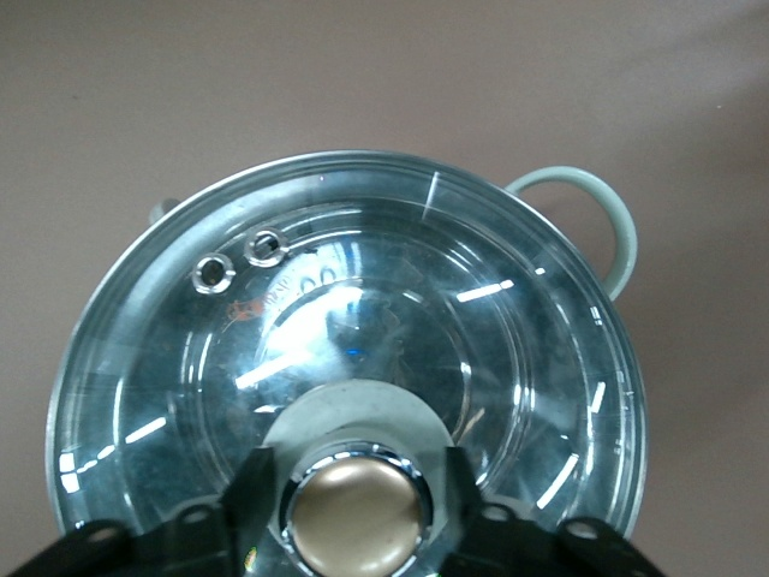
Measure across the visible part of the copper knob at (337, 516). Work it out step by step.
Actual span ≈ 4.1 cm
Edge pixels: (287, 516), (428, 516)
Span in pixels = 428 − 287 = 141 px
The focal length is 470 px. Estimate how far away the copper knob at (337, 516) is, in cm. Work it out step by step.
Depth = focal length × actual span ÷ span in pixels = 470 × 4.1 ÷ 141 = 13.7 cm
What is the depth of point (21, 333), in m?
0.309
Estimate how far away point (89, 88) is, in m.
0.306
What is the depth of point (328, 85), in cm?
31.5
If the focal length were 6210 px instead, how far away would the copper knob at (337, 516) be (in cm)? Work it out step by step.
Depth = focal length × actual span ÷ span in pixels = 6210 × 4.1 ÷ 141 = 180.6 cm
